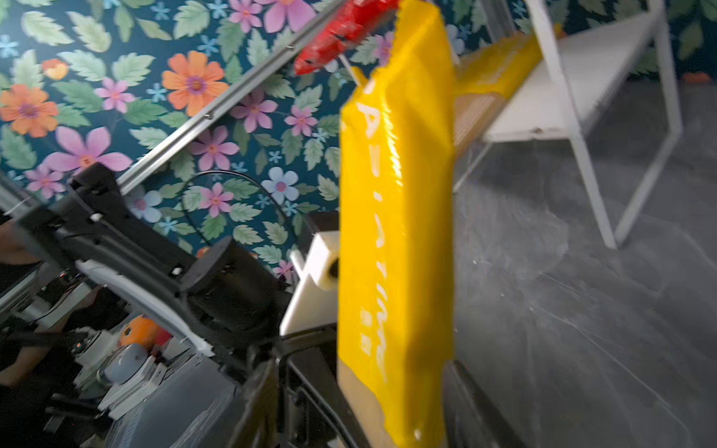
Input: Work out how far the spot at (480, 318) is from the spot at (69, 213). Use cm. Return JSON.
Output: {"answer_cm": 47.1}
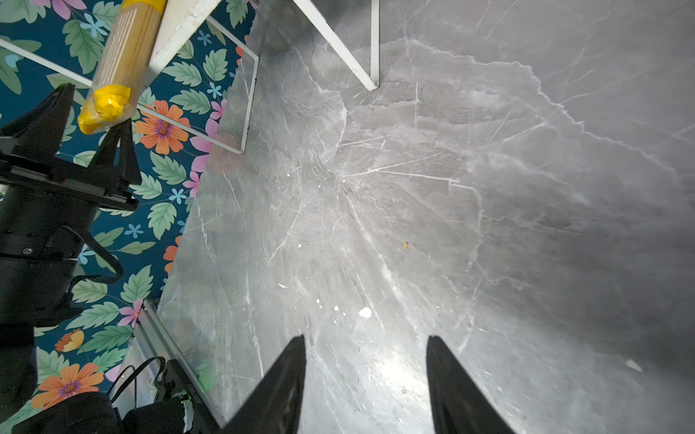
Input: Work out how far the spot at (634, 378) is from the spot at (116, 170). Use cm. Return JSON.
Output: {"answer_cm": 45.3}
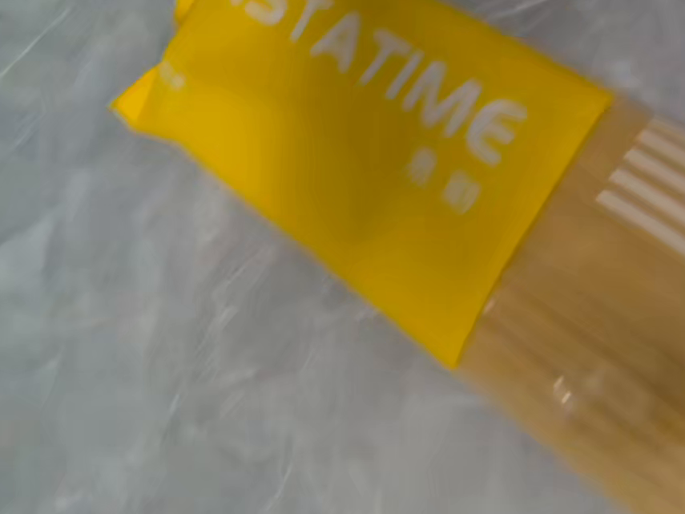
Input: Work out how far the spot at (449, 127) is from the spot at (223, 132). Use cm. Return JSON.
Output: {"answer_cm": 7.8}
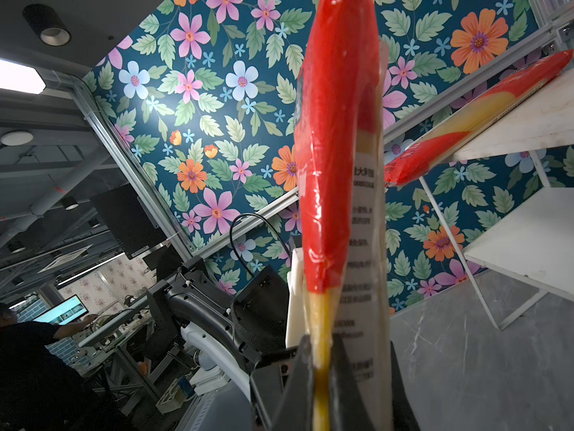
Input: Work out how far the spot at (463, 177) is from the spot at (189, 107). Use cm. Return JSON.
Output: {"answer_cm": 73.6}
